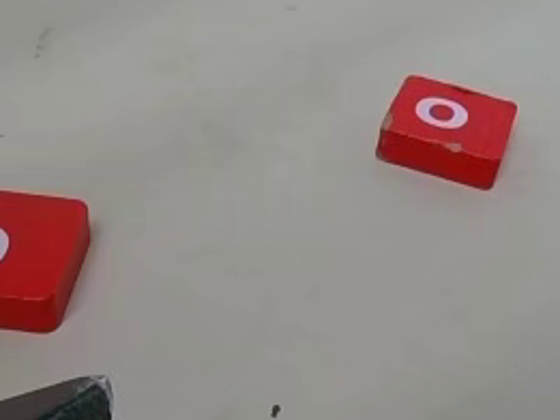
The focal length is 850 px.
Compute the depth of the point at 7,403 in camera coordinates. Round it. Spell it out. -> nine centimetres
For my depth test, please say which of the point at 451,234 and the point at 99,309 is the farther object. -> the point at 451,234
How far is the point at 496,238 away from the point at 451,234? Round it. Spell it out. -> one centimetre
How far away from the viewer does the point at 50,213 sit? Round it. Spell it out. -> seventeen centimetres
